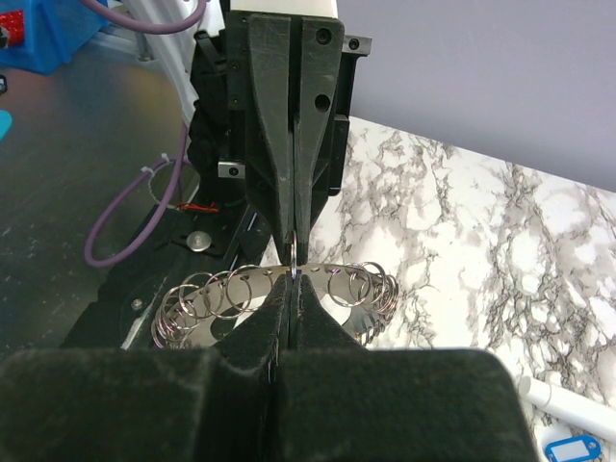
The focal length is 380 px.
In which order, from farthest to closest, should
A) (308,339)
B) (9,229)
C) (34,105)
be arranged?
(34,105)
(9,229)
(308,339)

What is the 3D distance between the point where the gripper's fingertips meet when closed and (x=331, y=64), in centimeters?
11.2

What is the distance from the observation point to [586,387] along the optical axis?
1.412ft

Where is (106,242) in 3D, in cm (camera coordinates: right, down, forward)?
(-24.4, 1.1, 44.9)

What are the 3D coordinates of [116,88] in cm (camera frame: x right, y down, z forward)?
(-32.0, -24.0, 61.9)

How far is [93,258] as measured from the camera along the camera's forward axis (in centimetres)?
43.6

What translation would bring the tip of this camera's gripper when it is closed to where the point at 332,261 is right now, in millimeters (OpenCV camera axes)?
(34, 16, 333)

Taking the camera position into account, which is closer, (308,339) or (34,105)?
(308,339)

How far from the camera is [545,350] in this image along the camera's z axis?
1.476 ft

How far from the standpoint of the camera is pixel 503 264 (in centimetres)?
52.0

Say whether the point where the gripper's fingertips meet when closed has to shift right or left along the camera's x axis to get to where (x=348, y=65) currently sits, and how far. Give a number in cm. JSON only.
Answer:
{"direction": "right", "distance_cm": 2.9}

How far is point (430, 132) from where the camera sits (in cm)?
68.6

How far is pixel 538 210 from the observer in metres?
0.593

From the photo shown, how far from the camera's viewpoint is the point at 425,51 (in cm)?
58.5

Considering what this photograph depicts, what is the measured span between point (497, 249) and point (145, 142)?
532mm

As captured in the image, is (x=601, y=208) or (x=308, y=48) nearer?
(x=308, y=48)

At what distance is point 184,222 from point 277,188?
33.0cm

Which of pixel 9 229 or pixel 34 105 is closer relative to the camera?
pixel 9 229

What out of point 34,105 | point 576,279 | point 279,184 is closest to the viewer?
point 279,184

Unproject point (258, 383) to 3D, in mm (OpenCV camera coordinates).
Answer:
(-7, 20, 49)

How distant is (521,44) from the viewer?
0.546 metres

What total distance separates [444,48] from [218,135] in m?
0.399

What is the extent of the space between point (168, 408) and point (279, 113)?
170 mm

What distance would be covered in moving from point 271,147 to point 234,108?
0.048m

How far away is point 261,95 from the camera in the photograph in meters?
0.184

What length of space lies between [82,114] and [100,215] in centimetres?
20.8

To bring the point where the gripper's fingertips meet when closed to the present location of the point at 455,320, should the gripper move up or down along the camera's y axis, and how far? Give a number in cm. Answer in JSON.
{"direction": "down", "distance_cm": 8.7}
